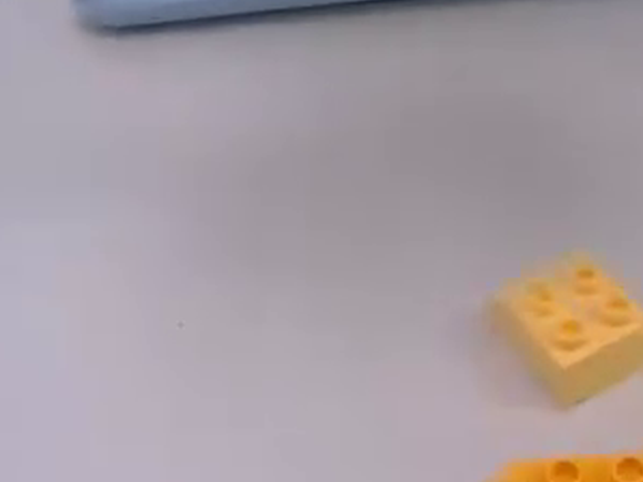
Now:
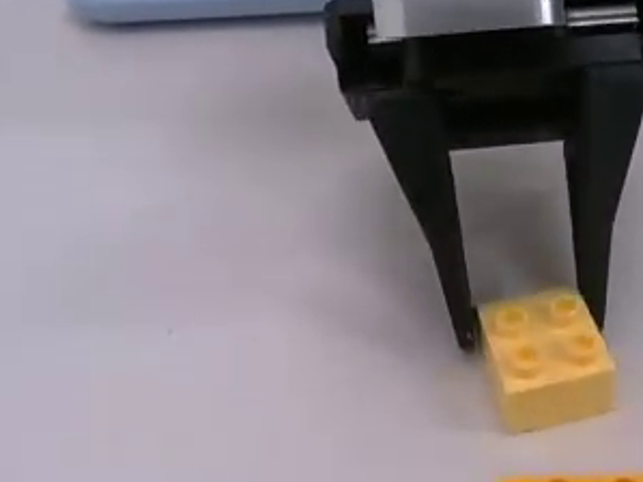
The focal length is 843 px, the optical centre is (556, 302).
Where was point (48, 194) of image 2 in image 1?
[65, 201]
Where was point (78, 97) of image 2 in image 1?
[90, 103]
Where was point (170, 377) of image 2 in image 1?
[190, 375]
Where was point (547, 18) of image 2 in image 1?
moved
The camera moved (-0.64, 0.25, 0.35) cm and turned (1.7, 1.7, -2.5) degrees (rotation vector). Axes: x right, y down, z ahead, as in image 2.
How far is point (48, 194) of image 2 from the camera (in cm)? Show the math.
Same point in image 1: (65, 201)
Lens distortion: small
Without the rotation = (65, 201) rotated by (-1.7, -1.7, 2.5) degrees = (37, 203)
Shift in x = 37 − 48 = -11 px
Pixels from centre = 37 − 556 = -519 px
Depth = (focal length × move right − pixels from centre × move ahead) ÷ shift = (843 × (-0.64) − (-519) × 0.35) ÷ (-11) = (-539.52 − (-181.65)) ÷ (-11) = -357.87 ÷ (-11) = 32.5 cm
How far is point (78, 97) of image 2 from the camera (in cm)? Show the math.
Same point in image 1: (90, 103)
Lens distortion: small
Without the rotation = (90, 103) rotated by (-1.7, -1.7, 2.5) degrees = (69, 105)
Shift in x = 69 − 78 = -9 px, too small to triangulate
Estimated depth ≈ 38.5 cm
